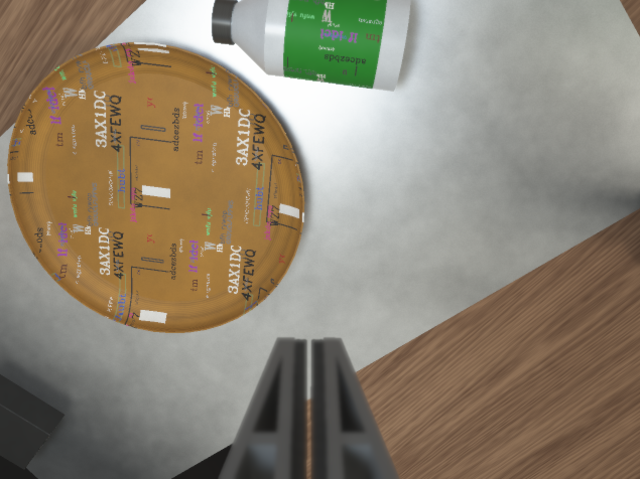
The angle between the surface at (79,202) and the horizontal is 0 degrees.
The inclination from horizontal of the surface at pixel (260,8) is 43 degrees.
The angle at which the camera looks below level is 68 degrees.
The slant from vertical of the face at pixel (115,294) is 69 degrees.
